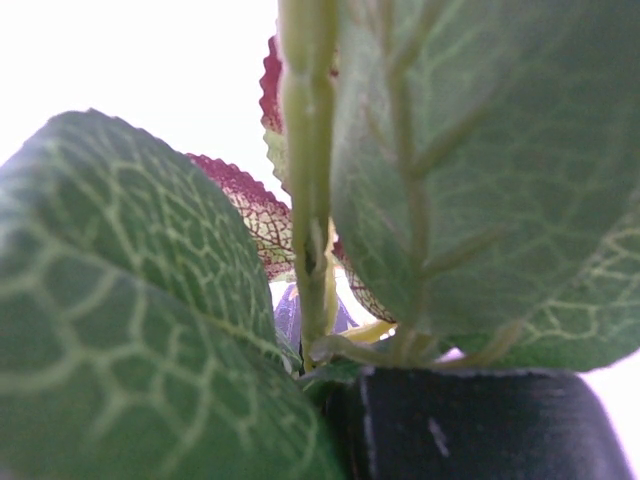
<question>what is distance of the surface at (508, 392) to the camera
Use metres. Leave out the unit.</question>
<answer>0.03</answer>
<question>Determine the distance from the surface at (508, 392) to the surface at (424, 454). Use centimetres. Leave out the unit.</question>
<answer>1</answer>
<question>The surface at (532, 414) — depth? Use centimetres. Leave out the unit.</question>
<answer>3</answer>
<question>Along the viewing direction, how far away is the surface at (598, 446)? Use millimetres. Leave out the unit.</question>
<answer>30</answer>
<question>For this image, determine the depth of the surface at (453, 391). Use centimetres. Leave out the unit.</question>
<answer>3</answer>
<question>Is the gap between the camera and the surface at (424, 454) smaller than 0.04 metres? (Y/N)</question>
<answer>Y.</answer>
